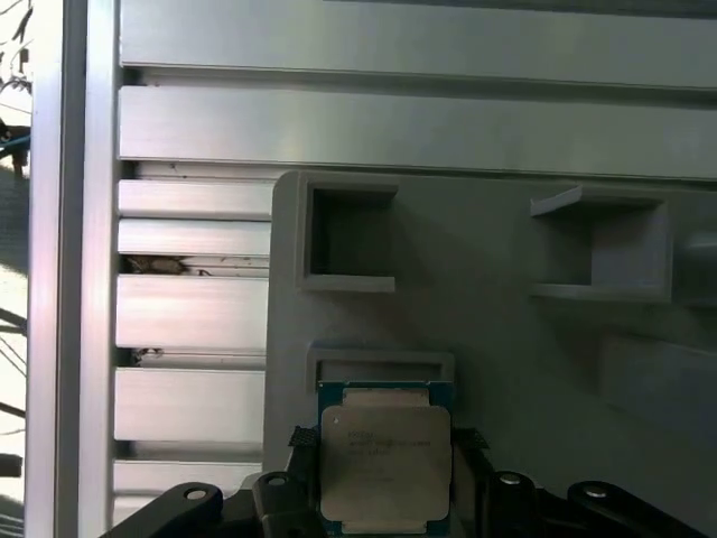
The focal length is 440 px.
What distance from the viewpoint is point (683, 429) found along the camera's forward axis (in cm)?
14.3

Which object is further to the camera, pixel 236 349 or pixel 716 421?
pixel 236 349

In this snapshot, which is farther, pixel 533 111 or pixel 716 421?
pixel 533 111

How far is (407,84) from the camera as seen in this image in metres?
0.190

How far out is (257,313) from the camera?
187 mm

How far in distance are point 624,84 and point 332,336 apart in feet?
0.550

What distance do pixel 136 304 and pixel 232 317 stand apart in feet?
0.135

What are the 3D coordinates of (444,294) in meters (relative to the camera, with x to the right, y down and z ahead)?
(0.035, 0.008, 0.183)

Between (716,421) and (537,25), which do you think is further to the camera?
(537,25)

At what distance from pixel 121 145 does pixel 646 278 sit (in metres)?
0.210

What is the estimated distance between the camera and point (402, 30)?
0.188 metres

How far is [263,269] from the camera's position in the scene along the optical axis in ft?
0.618

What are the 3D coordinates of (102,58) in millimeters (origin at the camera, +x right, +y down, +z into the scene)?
(-108, -91, 184)

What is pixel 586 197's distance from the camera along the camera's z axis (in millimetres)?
147

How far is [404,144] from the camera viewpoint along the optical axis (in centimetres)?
18.9

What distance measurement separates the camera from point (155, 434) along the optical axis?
18.7 centimetres

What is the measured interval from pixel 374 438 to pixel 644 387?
0.104m
